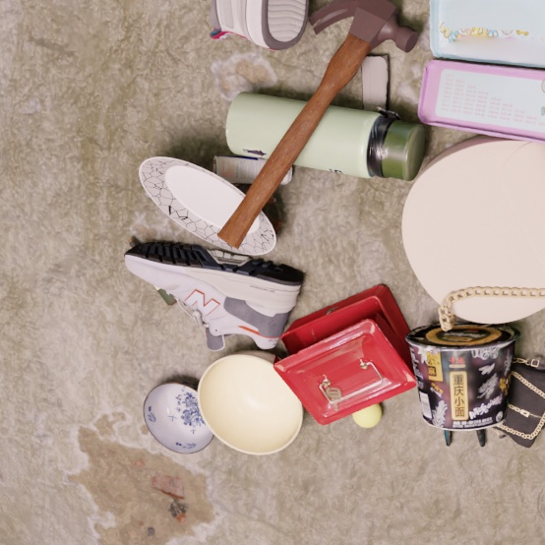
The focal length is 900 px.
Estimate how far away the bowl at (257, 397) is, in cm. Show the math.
Opposite edges: (198, 404), (302, 405)
Physical size parallel to the image plane ~ 14.3 cm
Apparent size = sqrt((302 - 198)**2 + (405 - 404)**2) = 104 px
Depth = focal length * physical size / apparent size = 900 * 14.3 / 104 = 123.8 cm
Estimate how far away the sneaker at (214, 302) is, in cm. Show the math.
Opposite edges: (123, 260), (298, 297)
Physical size parallel to the image plane ~ 23.7 cm
Apparent size = sqrt((298 - 123)**2 + (297 - 260)**2) = 179 px
Depth = focal length * physical size / apparent size = 900 * 23.7 / 179 = 119.2 cm
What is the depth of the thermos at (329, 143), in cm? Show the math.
Opposite edges: (226, 123), (425, 152)
Physical size parallel to the image plane ~ 23.7 cm
Apparent size = sqrt((425 - 226)**2 + (152 - 123)**2) = 201 px
Depth = focal length * physical size / apparent size = 900 * 23.7 / 201 = 106.1 cm
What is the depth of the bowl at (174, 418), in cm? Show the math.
Opposite edges: (162, 383), (188, 454)
Physical size parallel to the image plane ~ 10.9 cm
Apparent size = sqrt((188 - 162)**2 + (454 - 383)**2) = 76 px
Depth = focal length * physical size / apparent size = 900 * 10.9 / 76 = 129.1 cm
